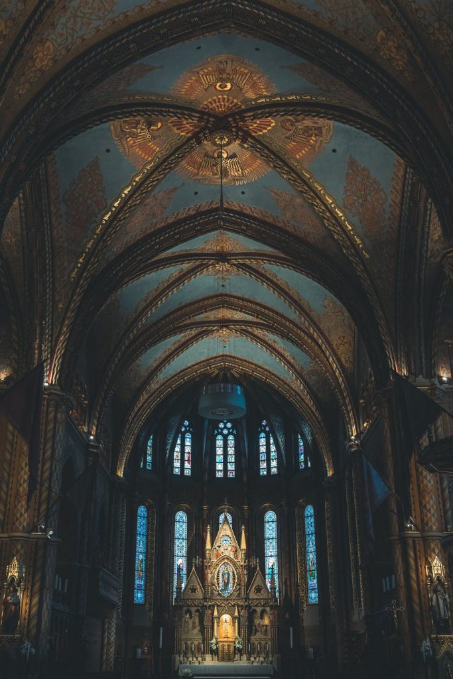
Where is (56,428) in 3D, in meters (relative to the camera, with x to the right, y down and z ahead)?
(-4.40, 2.30, 18.77)

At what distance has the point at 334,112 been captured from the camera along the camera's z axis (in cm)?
1602

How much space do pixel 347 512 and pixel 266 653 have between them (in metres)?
7.38

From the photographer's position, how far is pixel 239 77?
16.3 meters

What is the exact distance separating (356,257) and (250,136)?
434cm

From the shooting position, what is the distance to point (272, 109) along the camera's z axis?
16.9 meters

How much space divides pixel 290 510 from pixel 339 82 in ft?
74.2

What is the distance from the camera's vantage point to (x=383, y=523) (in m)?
23.5

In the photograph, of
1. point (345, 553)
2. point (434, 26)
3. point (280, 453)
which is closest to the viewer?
point (434, 26)

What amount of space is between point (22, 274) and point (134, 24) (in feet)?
24.9

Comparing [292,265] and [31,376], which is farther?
[292,265]

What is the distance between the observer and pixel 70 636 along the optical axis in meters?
21.6

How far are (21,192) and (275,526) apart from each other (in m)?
22.0

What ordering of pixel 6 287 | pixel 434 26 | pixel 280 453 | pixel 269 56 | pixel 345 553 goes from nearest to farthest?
pixel 434 26 < pixel 269 56 < pixel 6 287 < pixel 345 553 < pixel 280 453

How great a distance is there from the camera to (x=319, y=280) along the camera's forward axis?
20.9 m

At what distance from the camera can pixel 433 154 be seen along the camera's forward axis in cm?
1312

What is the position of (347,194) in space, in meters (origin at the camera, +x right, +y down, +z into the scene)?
(3.17, -3.78, 18.97)

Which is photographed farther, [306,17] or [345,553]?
[345,553]

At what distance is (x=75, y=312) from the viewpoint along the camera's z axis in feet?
64.1

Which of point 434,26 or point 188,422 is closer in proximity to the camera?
point 434,26

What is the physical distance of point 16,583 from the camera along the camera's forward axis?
1664 centimetres

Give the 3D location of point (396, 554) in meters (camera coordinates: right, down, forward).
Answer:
(4.11, 5.21, 17.59)

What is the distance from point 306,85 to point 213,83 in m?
2.12
